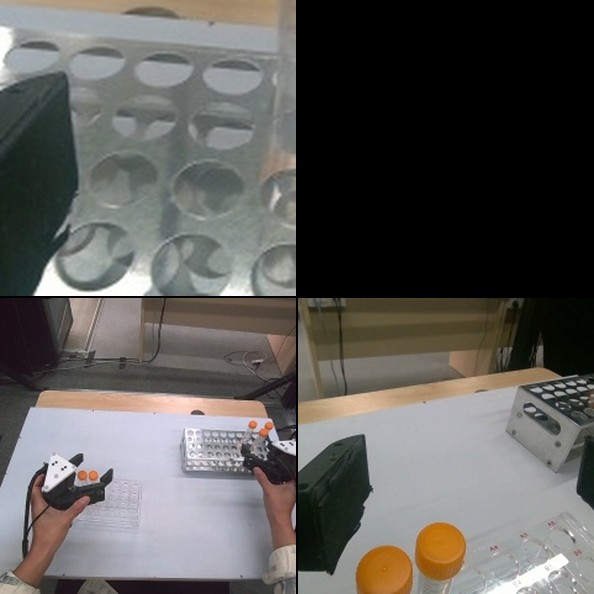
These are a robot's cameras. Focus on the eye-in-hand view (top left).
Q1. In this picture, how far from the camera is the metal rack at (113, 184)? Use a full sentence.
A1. The metal rack at (113, 184) lies at roughly 0.147 m from the camera.

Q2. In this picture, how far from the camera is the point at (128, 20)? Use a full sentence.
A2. The point at (128, 20) lies at roughly 0.329 m from the camera.

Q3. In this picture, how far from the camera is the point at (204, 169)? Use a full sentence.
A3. The point at (204, 169) lies at roughly 0.146 m from the camera.

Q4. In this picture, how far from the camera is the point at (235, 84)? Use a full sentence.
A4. The point at (235, 84) lies at roughly 0.168 m from the camera.

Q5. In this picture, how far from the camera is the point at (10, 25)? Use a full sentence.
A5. The point at (10, 25) lies at roughly 0.337 m from the camera.

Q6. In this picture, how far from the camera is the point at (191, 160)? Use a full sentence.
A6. The point at (191, 160) lies at roughly 0.149 m from the camera.

